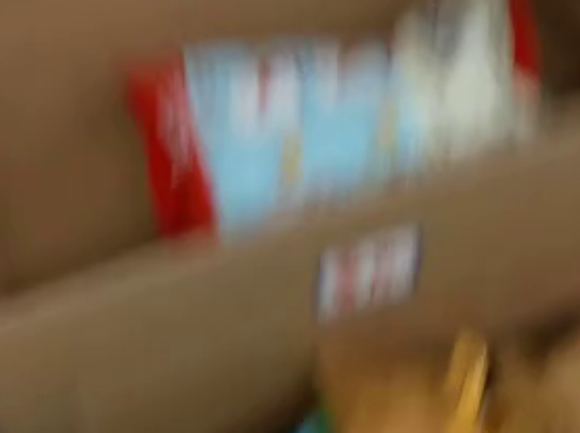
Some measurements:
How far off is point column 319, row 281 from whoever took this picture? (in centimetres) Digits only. 42.5
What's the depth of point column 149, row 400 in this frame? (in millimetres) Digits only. 447
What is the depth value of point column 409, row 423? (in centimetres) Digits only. 43.9
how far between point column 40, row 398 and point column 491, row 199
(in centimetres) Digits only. 16.4
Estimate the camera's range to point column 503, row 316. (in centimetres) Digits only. 49.6
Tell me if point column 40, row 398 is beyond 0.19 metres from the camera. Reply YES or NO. YES.
